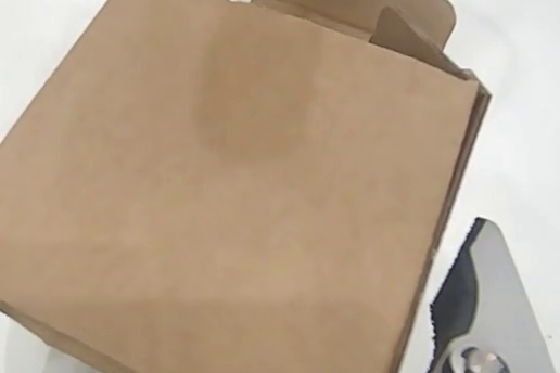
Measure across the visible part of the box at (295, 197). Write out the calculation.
Actual size ≈ 8.5 cm
Edge pixels: (54, 71), (430, 268)
Size in the image = √((430 - 54)² + (268 - 71)²) = 424 px
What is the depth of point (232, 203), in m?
0.09
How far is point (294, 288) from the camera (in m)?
0.09
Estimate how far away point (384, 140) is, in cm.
10.0
